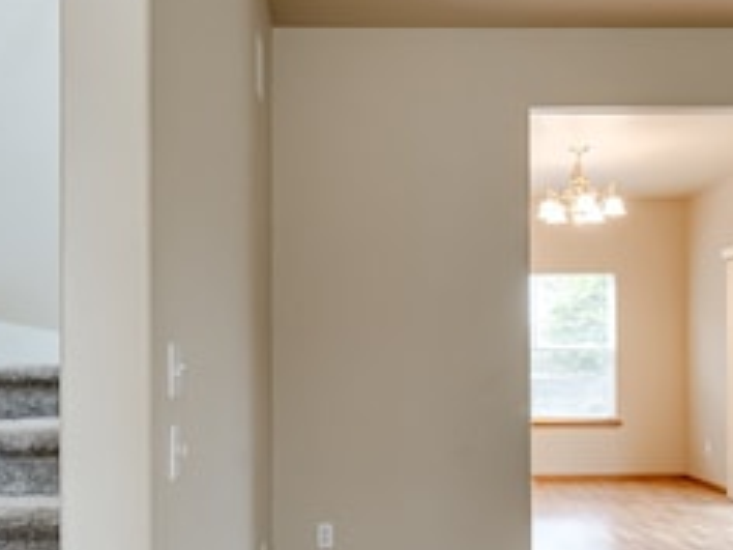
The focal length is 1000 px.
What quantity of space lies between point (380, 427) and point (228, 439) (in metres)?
1.71

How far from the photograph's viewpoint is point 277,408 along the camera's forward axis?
450 centimetres

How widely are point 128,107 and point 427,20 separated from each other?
2996mm

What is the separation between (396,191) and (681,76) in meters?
1.42

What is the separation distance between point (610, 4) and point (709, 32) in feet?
2.05

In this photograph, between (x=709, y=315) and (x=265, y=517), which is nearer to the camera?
(x=265, y=517)

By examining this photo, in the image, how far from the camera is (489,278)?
182 inches

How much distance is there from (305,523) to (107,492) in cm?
286

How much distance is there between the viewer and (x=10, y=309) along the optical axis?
448 centimetres

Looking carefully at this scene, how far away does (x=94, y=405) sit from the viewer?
5.67 feet

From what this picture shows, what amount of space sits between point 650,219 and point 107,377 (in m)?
8.59

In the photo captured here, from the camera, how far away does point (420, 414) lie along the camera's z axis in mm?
4555

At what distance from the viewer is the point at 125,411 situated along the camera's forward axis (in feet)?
5.67

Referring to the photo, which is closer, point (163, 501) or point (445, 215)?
point (163, 501)

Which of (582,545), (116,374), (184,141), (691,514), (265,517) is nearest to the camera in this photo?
(116,374)

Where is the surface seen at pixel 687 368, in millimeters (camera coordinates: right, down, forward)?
(3071, 907, 9555)

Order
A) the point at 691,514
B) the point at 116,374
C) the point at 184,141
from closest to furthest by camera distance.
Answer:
1. the point at 116,374
2. the point at 184,141
3. the point at 691,514

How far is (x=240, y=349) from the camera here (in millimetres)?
3224

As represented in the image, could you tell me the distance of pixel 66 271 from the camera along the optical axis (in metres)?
1.75

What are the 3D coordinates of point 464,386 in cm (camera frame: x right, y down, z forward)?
(45, 52, 457)

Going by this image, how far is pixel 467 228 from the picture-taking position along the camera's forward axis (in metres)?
4.63

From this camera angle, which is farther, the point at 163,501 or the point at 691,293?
the point at 691,293

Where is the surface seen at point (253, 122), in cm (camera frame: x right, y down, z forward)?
(-43, -56, 378)
